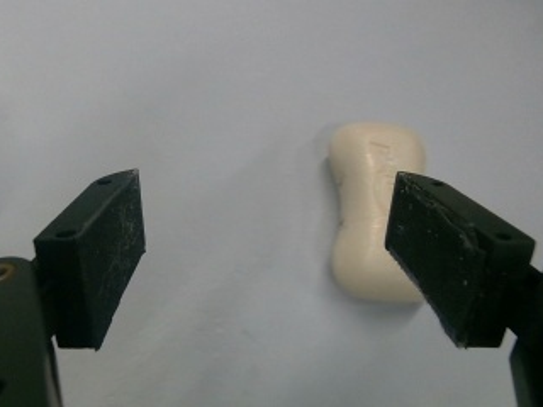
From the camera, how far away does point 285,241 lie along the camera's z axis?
0.20 m

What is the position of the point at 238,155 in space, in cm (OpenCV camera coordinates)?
(-2.0, -2.8, 21.2)

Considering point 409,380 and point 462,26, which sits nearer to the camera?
point 409,380

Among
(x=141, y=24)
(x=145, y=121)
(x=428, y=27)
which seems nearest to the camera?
(x=145, y=121)

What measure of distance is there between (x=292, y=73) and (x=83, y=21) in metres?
0.14

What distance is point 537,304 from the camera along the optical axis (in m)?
0.07

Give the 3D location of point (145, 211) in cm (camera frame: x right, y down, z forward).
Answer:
(-6.8, 0.4, 19.2)

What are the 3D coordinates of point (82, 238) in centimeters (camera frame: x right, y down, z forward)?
(-3.8, 0.7, 7.0)

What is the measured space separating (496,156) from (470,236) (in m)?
0.19

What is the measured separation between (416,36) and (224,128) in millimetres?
153

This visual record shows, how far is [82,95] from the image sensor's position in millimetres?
212

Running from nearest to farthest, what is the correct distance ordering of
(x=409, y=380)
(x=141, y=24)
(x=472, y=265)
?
(x=472, y=265) < (x=409, y=380) < (x=141, y=24)

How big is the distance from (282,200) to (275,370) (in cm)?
8.6

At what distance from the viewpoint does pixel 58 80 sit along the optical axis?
21.4cm

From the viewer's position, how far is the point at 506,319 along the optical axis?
0.258 feet

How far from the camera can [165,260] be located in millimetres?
184

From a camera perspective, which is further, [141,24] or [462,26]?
[462,26]

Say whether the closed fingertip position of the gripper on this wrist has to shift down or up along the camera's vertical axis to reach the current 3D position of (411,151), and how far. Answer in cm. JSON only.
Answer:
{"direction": "up", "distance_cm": 2.2}

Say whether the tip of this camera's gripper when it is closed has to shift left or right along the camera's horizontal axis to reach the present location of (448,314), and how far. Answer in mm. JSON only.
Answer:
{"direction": "right", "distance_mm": 43}

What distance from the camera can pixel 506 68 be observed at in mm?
263

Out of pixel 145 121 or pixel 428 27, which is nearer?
pixel 145 121

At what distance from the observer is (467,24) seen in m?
0.27

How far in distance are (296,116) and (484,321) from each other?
17.0cm

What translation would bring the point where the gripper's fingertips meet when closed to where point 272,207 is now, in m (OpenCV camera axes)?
(0.004, 0.007, 0.095)

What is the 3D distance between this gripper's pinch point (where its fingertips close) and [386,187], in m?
0.10

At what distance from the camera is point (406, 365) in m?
0.18

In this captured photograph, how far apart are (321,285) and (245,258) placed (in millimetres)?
41
